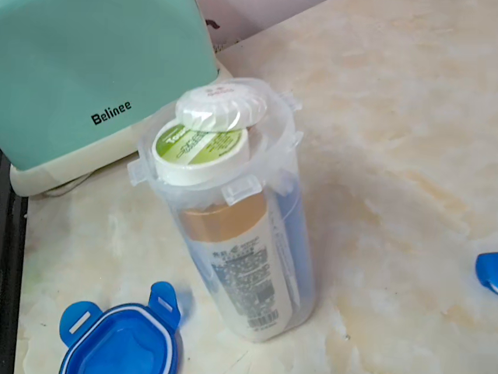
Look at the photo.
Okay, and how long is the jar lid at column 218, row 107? about 4.4 cm
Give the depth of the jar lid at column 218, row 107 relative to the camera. about 18.3 cm
